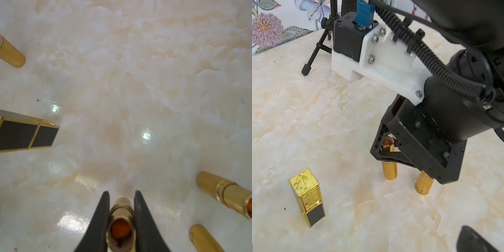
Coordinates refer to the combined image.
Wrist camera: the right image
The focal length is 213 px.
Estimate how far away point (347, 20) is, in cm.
16.6
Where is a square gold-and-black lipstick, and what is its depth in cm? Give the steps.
Position in the image: (307, 197)
Endpoints: (297, 202), (321, 192)
Size in the image = √((321 - 297)² + (202 - 192)²) = 26 px
Real size ≈ 2.5 cm
Distance = focal length × real size / size in the image = 213 × 2.5 / 26 = 20.5 cm
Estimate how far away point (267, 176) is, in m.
0.301
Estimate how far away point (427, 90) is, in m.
0.164
